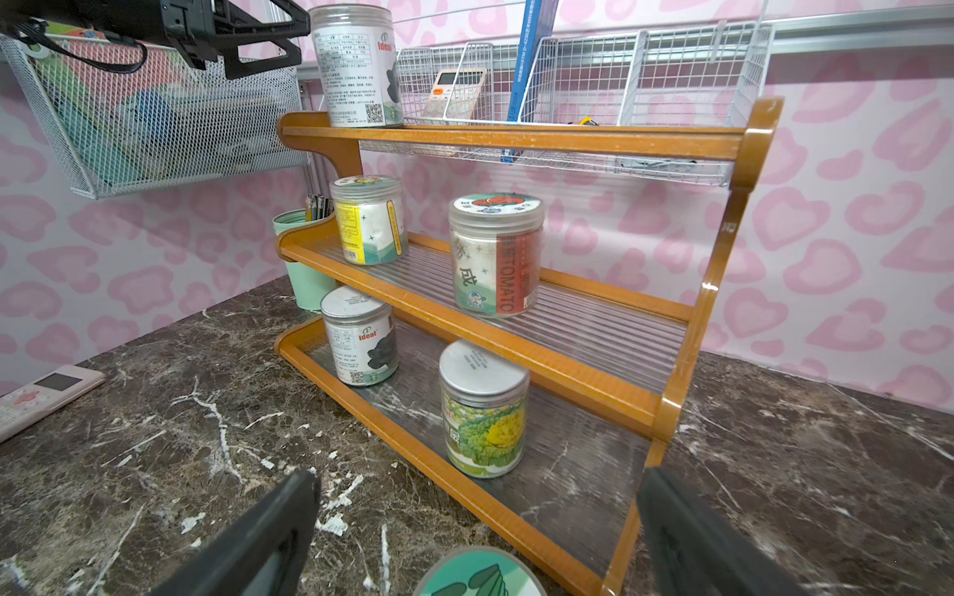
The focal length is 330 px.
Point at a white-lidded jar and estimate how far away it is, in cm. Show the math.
Position in the image: (359, 317)
Opposite edges: (329, 342), (394, 326)
Apparent span = √((394 − 329)² + (342 − 326)²) = 67 px
True span ≈ 7.9 cm
Distance from the camera = focal length × true span ÷ apparent span = 330 × 7.9 ÷ 67 = 38.9 cm
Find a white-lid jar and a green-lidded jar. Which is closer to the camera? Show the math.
White-lid jar: pixel (495, 222), depth ≈ 26.0 cm
Green-lidded jar: pixel (369, 205), depth ≈ 37.9 cm
Comparison: 26.0 < 37.9
Closer: white-lid jar
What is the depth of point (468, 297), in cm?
30.2
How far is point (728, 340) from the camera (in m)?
0.52
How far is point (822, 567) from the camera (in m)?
0.27
